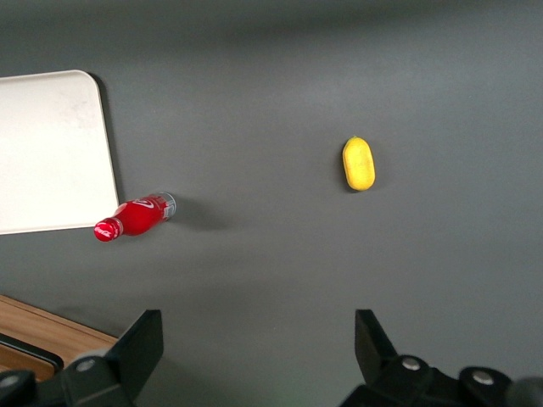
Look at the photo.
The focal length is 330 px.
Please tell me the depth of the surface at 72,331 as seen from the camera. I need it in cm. approx. 58.6 centimeters
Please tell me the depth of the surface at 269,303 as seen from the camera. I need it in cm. approx. 60.0 centimeters
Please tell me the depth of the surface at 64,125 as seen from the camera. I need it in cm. approx. 55.5 centimeters
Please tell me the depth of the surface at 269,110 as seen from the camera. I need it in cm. approx. 54.6 centimeters
